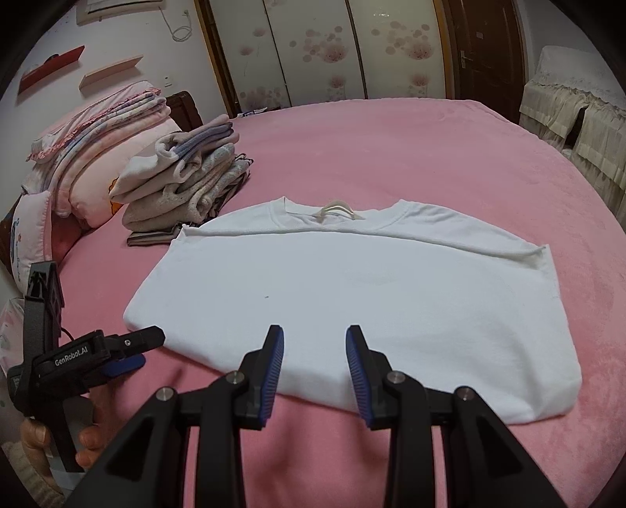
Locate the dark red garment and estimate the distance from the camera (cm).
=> can't see any dark red garment
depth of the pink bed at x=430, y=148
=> roughly 42.4 centimeters
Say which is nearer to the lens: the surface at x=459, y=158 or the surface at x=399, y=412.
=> the surface at x=399, y=412
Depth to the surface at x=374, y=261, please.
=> roughly 23.0 centimeters
